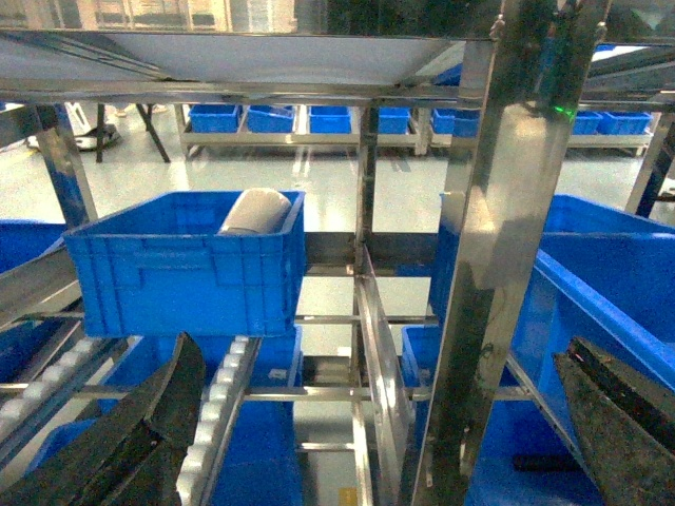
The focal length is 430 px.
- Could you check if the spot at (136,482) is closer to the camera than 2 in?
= No.
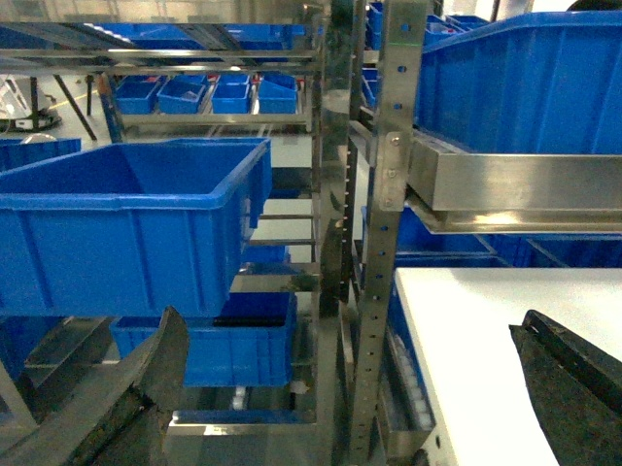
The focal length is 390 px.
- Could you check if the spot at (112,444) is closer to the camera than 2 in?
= No.
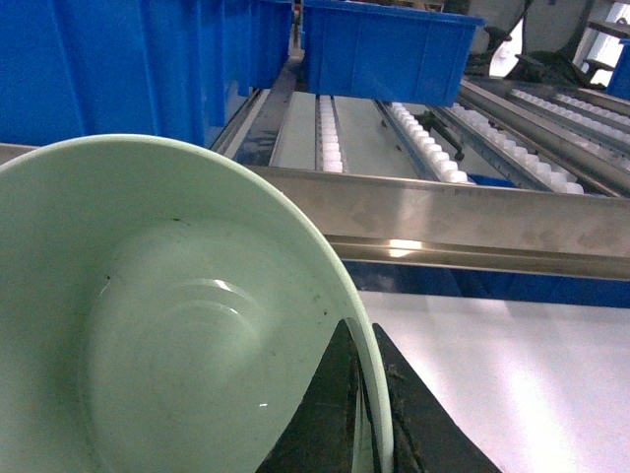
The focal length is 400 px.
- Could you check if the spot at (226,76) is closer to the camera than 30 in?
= Yes.
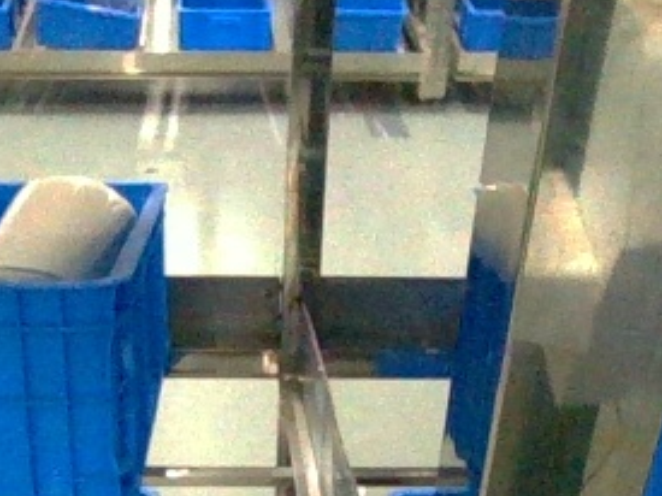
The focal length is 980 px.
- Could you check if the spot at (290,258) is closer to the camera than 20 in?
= No.
